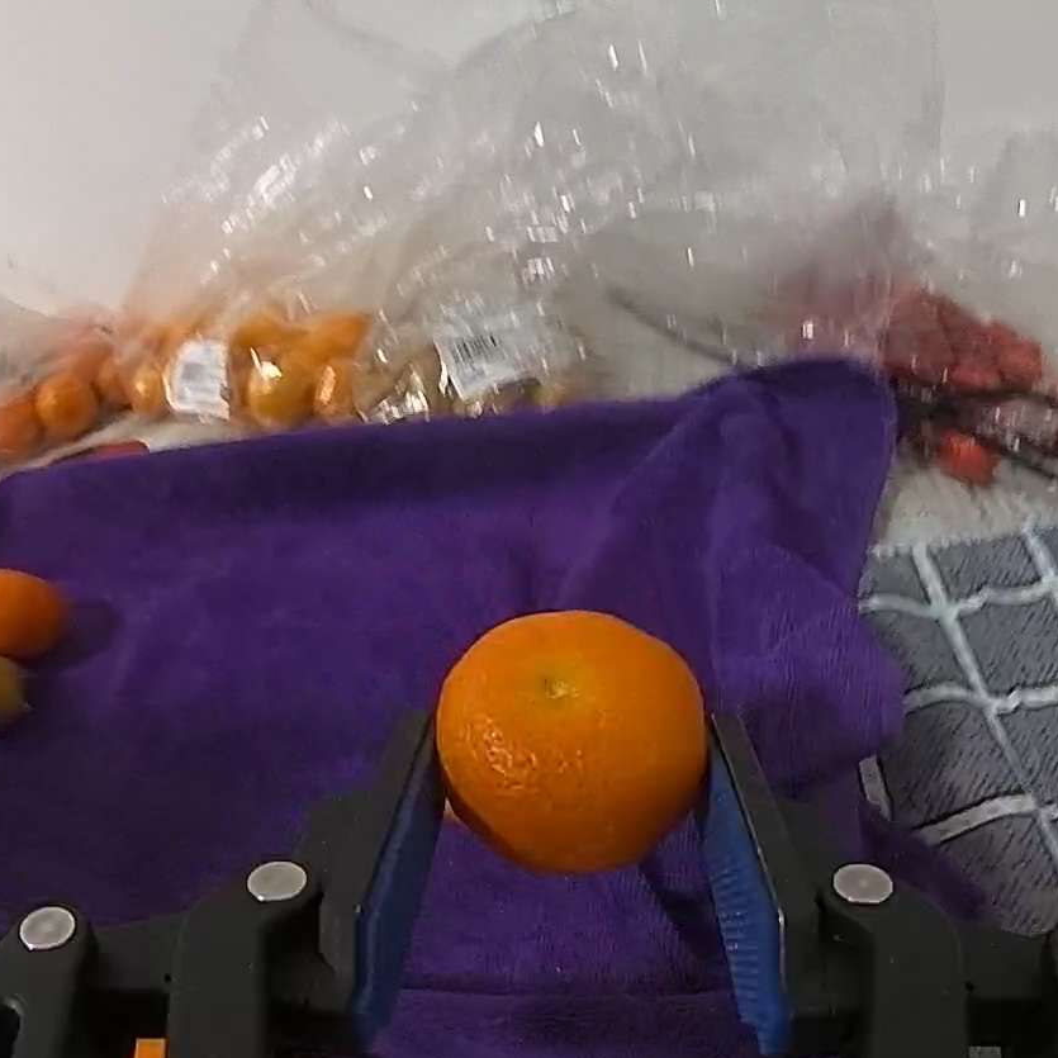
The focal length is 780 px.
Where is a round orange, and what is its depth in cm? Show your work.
Location: (572, 736)
Endpoints: (437, 749), (705, 734)
Apparent size = sqrt((705 - 437)^2 + (749 - 734)^2) = 268 px
True size ≈ 3.8 cm
Depth = focal length * true size / apparent size = 780 * 3.8 / 268 = 11.1 cm
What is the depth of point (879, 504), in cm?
26.6
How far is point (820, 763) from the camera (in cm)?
15.0
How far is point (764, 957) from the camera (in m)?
0.072
